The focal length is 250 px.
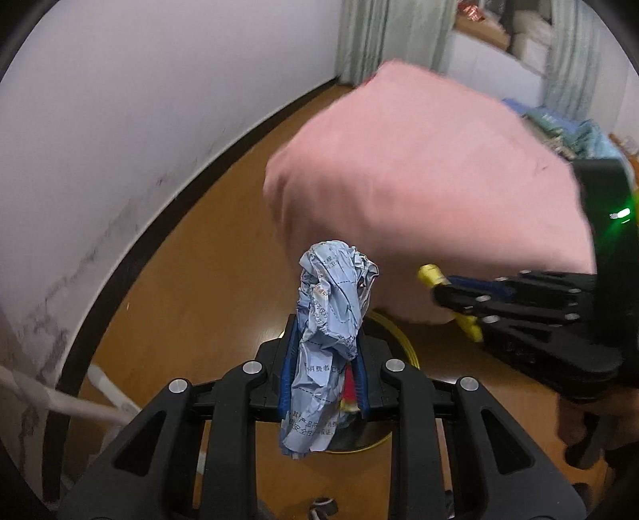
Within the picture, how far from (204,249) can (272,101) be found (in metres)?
0.978

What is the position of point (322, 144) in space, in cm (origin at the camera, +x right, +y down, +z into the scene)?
(0.3, -20.3, 39.5)

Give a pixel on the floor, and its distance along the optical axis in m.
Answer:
(224, 260), 0.749 m

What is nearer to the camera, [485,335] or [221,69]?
[485,335]

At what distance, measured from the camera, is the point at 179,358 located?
1.805ft

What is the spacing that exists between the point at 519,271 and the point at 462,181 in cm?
19.1

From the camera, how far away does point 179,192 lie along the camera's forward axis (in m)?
0.791

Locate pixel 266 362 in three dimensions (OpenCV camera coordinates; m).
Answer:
(-0.020, 0.037, 0.084)

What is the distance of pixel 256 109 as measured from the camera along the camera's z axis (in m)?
1.072

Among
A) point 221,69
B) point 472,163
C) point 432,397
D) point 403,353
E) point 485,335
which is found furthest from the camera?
point 221,69

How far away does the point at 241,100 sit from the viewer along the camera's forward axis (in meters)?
0.926

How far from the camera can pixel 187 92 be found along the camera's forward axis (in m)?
0.611

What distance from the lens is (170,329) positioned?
59.4 centimetres

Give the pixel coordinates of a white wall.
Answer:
[120,120]

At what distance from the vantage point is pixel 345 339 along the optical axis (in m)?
0.092

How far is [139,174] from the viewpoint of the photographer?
1.906ft

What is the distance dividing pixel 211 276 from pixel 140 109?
0.576m

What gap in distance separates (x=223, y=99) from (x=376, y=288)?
3.170 ft

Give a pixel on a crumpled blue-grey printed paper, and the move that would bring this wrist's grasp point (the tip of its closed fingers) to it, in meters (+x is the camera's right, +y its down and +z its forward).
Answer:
[330,316], offset (0.004, -0.013, -0.034)

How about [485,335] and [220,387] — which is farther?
[485,335]
